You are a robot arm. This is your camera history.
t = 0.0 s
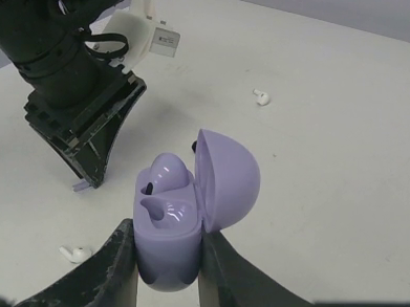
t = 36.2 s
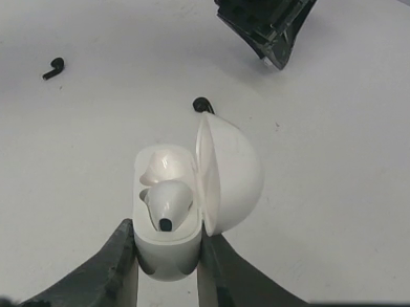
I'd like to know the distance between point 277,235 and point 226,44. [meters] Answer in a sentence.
Taking depth into account, point 277,235 and point 226,44 are 0.258 m apart.
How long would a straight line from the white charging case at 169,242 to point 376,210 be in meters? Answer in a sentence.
The estimated distance from point 376,210 to the white charging case at 169,242 is 0.296 m.
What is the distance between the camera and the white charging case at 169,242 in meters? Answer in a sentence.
From the lens, the white charging case at 169,242 is about 0.111 m away.
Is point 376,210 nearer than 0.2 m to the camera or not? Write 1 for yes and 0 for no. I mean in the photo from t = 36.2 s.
0
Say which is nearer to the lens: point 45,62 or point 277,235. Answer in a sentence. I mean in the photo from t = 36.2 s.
Of point 45,62 and point 277,235, the one in front from the camera's view is point 277,235.
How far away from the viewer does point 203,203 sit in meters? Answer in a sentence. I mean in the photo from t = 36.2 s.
Measured from the camera, point 203,203 is 0.121 m away.
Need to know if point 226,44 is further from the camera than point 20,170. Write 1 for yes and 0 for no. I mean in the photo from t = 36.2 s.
1
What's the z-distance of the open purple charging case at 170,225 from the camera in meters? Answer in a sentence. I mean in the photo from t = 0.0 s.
The open purple charging case at 170,225 appears at a camera distance of 0.118 m.
